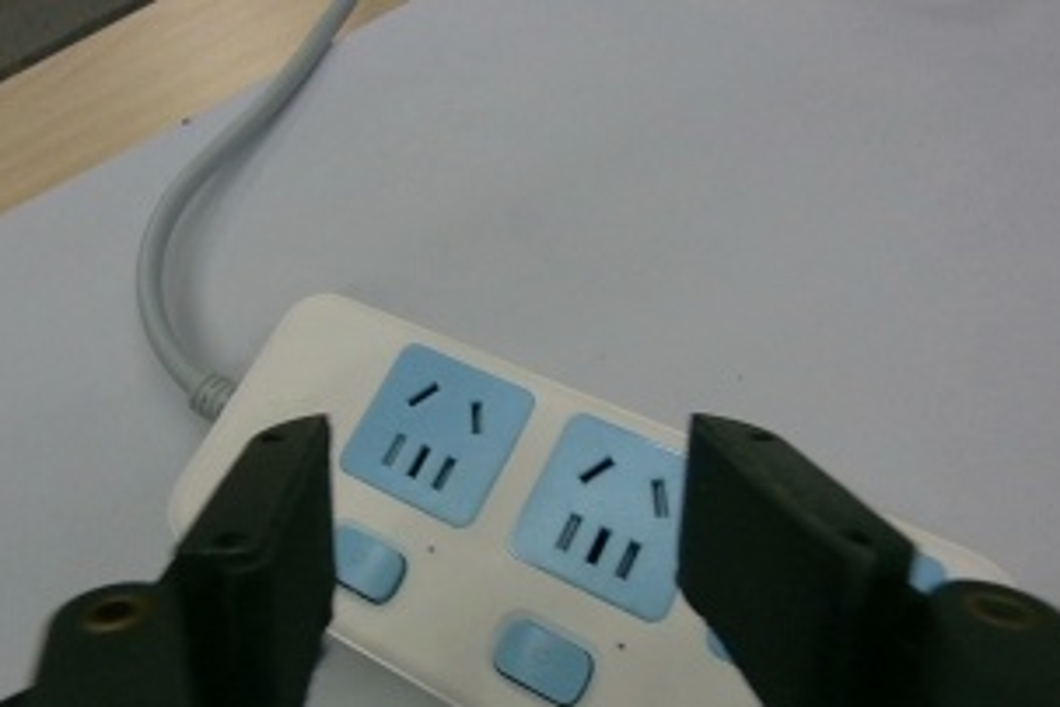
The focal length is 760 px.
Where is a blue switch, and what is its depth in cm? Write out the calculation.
Pixel: (540, 659)
Edge pixels: (502, 641), (587, 683)
Apparent size = √((587 - 502)² + (683 - 641)²) = 95 px
True size ≈ 1.8 cm
Depth = focal length × true size / apparent size = 760 × 1.8 / 95 = 14.4 cm
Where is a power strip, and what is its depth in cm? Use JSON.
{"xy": [505, 481], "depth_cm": 15.9}
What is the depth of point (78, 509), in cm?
20.9
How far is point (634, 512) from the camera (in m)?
0.152
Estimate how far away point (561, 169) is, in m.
0.224
